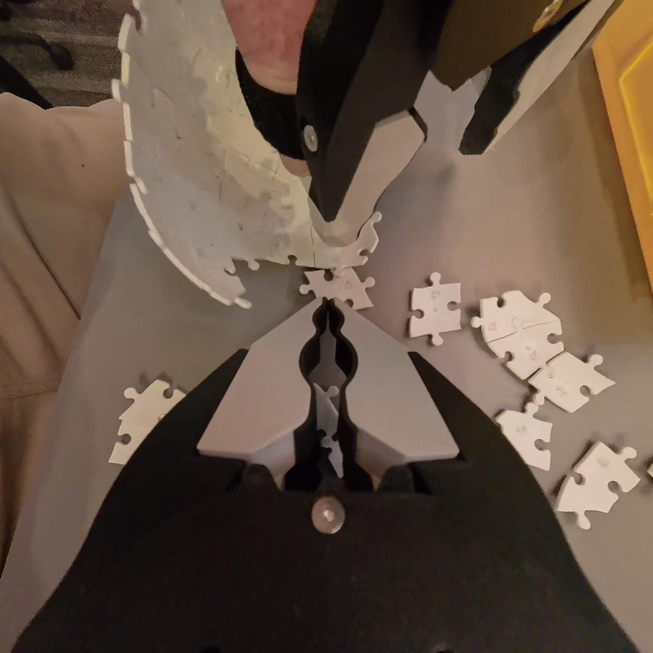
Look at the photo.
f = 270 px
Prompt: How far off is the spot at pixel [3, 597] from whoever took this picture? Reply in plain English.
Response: The camera is 0.138 m from the spot at pixel [3, 597].

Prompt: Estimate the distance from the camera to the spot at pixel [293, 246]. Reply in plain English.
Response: About 0.159 m from the camera.

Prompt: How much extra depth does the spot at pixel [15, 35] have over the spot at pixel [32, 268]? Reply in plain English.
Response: My estimate is 0.819 m.

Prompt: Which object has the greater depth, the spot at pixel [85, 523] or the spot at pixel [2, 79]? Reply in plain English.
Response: That would be the spot at pixel [2, 79].

